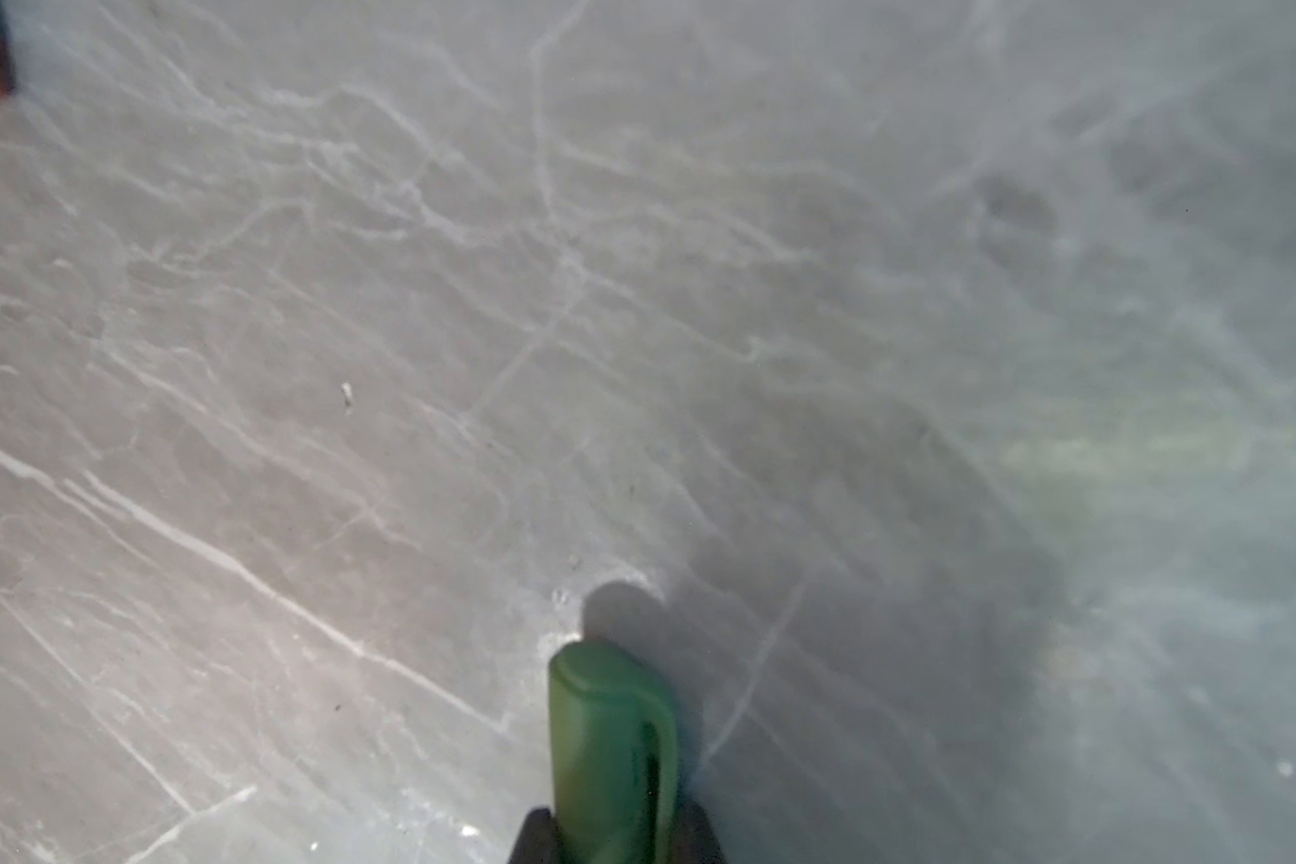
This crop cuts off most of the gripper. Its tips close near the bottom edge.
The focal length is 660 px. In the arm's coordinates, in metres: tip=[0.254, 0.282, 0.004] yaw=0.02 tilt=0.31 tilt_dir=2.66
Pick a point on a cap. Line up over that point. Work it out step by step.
Cap: pixel (606, 737)
Spot straight below the gripper: (624, 842)
Gap right in the picture ≈ -0.001 m
Gap up in the picture ≈ 0.023 m
Picture right, in the arm's axes = (cos(yaw), sin(yaw)) = (cos(0.02), sin(0.02)) = (1.000, 0.020)
Picture up, in the arm's axes = (-sin(yaw), cos(yaw)) = (-0.020, 1.000)
Move = gap right * picture right + gap up * picture up = -0.001 * (1.000, 0.020) + 0.023 * (-0.020, 1.000) = (-0.001, 0.023) m
Target = tip + move = (0.254, 0.282) + (-0.001, 0.023) = (0.253, 0.305) m
Length of the move = sqrt((-0.001)^2 + 0.023^2) = 0.023 m
Lined up before moving (within 0.02 m)? 0.023 >= 0.02, so no
